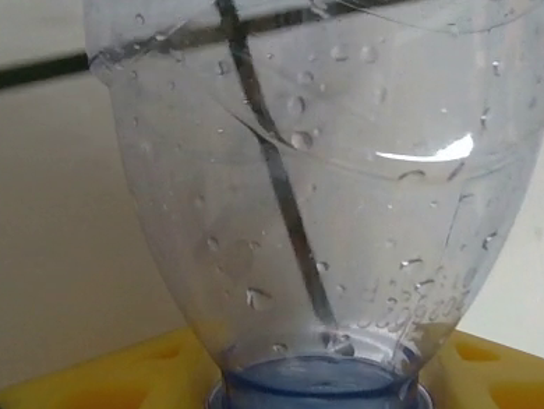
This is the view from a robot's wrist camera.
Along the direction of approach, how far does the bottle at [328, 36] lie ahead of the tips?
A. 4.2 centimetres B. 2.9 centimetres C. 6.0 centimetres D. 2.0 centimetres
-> C. 6.0 centimetres
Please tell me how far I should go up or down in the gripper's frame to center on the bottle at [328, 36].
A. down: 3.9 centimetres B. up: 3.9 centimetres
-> B. up: 3.9 centimetres
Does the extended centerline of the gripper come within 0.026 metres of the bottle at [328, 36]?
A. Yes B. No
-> B. No
